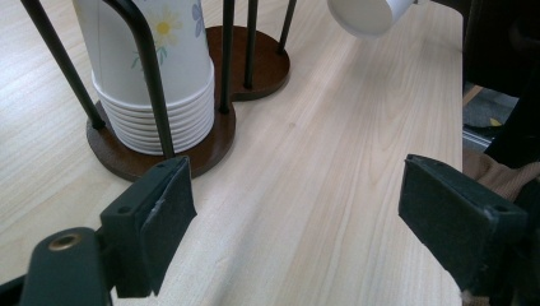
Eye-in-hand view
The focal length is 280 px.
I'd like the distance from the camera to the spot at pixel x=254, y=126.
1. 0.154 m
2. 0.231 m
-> 2. 0.231 m
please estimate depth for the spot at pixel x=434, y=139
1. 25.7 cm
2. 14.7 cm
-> 1. 25.7 cm
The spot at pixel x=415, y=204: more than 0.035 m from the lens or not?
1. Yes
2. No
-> 1. Yes
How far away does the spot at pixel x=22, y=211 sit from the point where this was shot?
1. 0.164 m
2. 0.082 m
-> 1. 0.164 m
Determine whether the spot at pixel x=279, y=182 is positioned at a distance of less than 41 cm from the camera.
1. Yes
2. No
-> 1. Yes
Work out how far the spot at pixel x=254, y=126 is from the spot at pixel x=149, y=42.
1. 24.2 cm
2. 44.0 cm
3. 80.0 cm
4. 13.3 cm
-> 4. 13.3 cm
